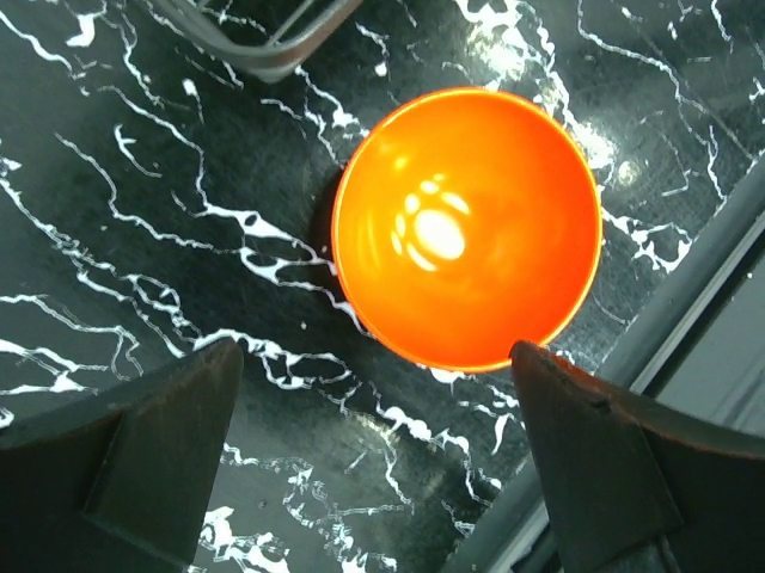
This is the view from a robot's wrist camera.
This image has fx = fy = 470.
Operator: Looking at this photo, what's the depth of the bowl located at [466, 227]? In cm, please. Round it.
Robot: 22 centimetres
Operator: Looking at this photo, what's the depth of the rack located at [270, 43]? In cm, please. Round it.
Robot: 22 centimetres
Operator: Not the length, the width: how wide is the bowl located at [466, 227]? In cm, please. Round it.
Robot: 11 centimetres
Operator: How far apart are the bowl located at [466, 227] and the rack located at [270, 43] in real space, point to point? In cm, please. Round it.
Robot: 13 centimetres
